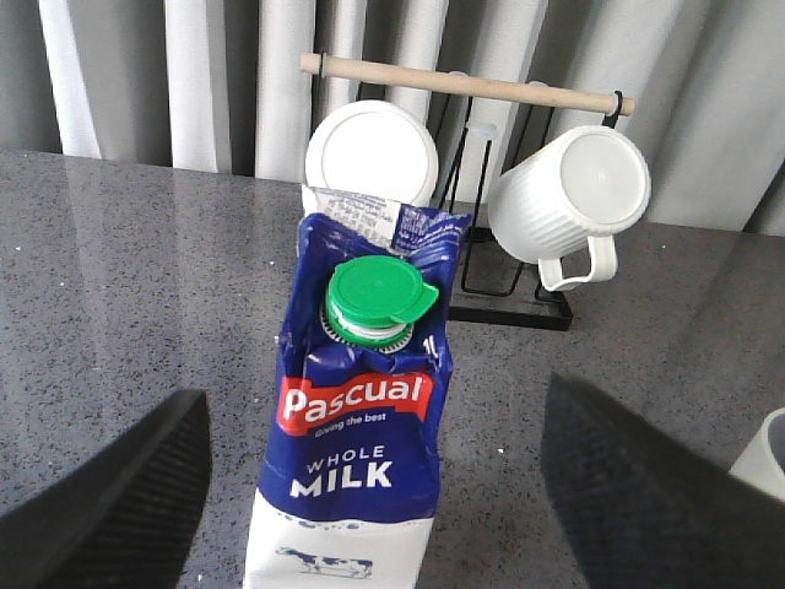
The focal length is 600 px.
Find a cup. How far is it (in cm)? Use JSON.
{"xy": [562, 203], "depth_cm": 38.6}
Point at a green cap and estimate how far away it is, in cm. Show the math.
Position in the image: (377, 293)
Edge pixels: (342, 335), (405, 261)
Size in pixels = sqrt((405 - 342)**2 + (335 - 261)**2) = 97 px
Actual size ~ 3.2 cm
Depth = focal length * actual size / size in pixels = 600 * 3.2 / 97 = 19.8 cm
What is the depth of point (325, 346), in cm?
18.6
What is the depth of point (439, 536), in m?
0.333
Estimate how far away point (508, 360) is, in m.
0.455
